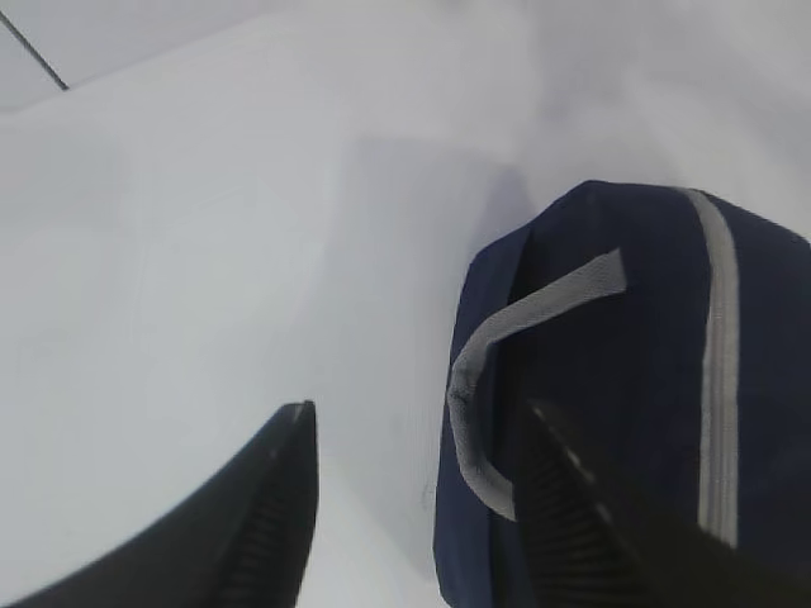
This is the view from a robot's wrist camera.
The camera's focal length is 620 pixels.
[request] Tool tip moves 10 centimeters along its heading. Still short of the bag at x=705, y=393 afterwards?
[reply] Yes
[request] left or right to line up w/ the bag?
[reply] Right
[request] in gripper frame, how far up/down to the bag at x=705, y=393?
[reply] 7.1 centimeters down
